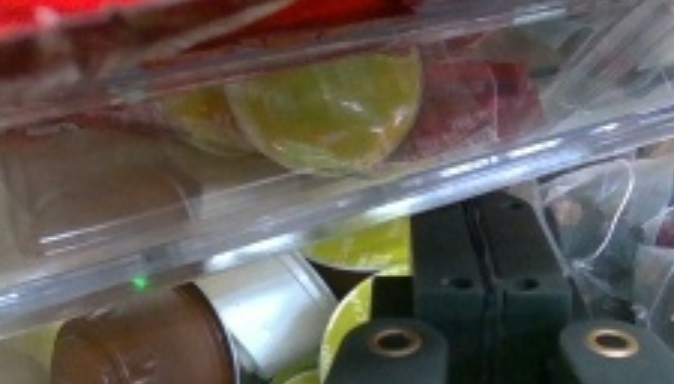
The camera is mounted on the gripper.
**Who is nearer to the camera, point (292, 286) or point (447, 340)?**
It looks like point (447, 340) is nearer.

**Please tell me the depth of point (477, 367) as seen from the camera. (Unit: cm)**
It's 8.2 centimetres away.

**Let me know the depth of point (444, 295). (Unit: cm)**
Maybe 8.3 centimetres.

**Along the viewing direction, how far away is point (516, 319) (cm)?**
8.1 centimetres.

